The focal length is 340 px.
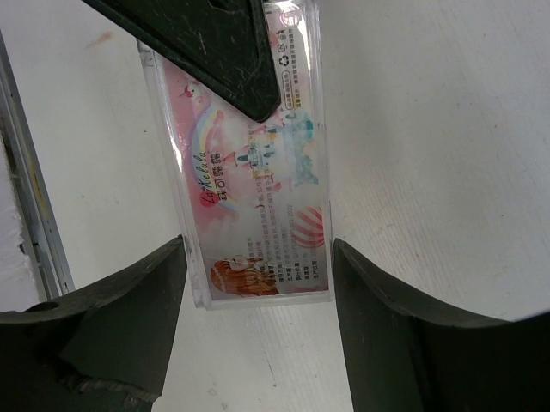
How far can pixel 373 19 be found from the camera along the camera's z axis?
0.275 meters

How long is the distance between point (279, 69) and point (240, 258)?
7.4cm

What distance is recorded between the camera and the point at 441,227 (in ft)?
0.843

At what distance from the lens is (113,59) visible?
0.321 meters

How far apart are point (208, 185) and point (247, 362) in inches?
7.95

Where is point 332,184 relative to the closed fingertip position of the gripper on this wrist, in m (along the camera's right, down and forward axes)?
(0.053, -0.038, 0.125)

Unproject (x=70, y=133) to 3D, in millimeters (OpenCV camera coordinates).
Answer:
(-201, -76, 326)

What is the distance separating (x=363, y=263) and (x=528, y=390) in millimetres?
74

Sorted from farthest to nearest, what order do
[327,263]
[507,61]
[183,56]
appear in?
[507,61], [327,263], [183,56]

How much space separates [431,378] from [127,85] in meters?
0.341

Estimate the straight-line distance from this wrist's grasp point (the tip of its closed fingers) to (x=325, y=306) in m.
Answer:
0.143

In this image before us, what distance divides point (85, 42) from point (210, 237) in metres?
0.306

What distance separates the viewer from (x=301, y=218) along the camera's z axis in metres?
0.132

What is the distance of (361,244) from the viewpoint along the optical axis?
26.8 centimetres

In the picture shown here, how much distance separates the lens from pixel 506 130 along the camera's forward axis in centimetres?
25.2

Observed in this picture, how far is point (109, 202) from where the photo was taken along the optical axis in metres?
0.313

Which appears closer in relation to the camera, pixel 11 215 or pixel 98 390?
pixel 98 390

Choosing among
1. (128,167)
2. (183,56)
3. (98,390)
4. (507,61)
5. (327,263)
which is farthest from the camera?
(128,167)

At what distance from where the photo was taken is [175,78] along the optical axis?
122 millimetres

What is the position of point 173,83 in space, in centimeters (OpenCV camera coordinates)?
(-3.7, -4.7, 12.3)

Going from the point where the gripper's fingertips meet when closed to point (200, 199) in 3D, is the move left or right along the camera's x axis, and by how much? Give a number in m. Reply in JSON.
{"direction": "left", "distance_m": 0.023}

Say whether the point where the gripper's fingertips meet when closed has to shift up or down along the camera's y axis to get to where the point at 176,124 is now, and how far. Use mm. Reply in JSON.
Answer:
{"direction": "up", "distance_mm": 49}

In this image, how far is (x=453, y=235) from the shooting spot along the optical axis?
255 mm

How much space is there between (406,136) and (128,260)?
263mm

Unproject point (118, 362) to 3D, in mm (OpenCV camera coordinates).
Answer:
(-38, 37, 81)

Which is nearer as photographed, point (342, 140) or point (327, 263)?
point (327, 263)

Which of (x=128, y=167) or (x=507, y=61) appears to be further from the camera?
(x=128, y=167)
